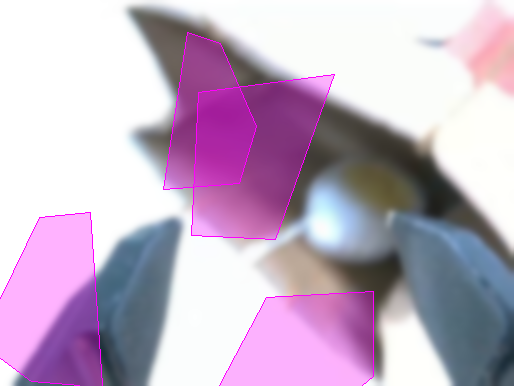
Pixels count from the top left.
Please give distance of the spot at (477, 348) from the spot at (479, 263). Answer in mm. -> 16
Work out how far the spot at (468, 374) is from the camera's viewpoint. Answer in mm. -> 68
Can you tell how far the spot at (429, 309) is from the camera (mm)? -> 82
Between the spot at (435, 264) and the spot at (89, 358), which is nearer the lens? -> spot at (89, 358)
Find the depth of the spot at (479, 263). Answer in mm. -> 67
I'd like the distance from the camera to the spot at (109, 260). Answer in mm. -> 71
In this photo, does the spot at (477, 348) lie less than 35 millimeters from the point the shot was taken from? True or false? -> false
